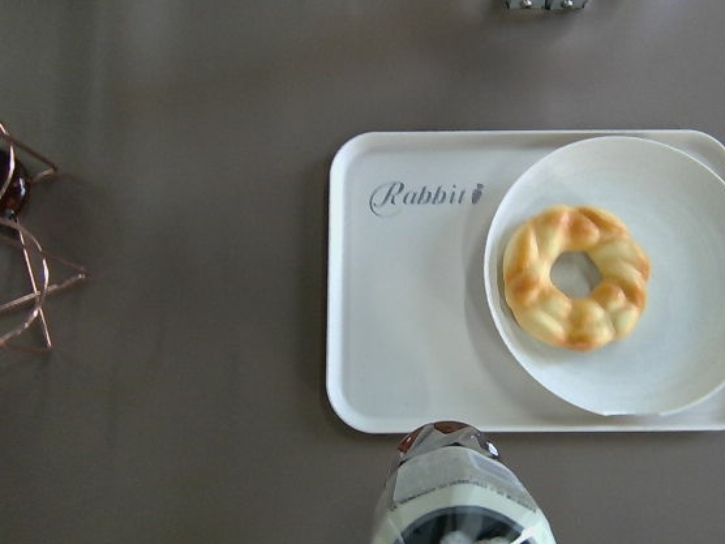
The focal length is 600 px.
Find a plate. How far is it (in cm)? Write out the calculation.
Position in the image: (694, 337)
Edge pixels: (622, 137), (629, 413)
Size in pixels = sqrt((629 - 622)^2 + (413 - 137)^2) = 276 px
Real size: about 20.0 cm
Depth = focal length * real size / size in pixels = 600 * 20.0 / 276 = 43.5 cm
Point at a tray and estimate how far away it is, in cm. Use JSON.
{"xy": [419, 354], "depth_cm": 43.9}
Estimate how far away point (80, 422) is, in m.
0.433
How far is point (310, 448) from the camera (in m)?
0.429
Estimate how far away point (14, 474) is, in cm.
42.7
